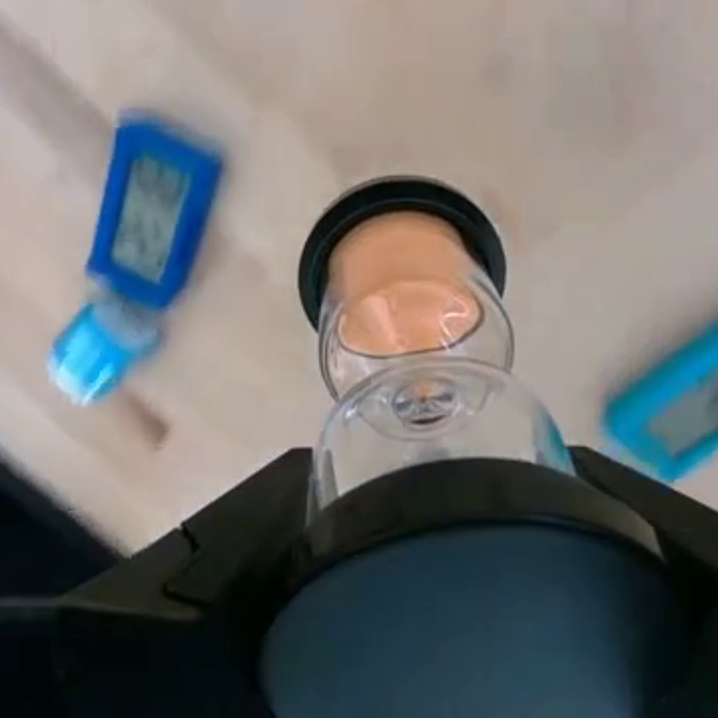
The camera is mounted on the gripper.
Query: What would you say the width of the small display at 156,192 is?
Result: 2.1 centimeters
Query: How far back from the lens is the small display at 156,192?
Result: 22.9 centimeters
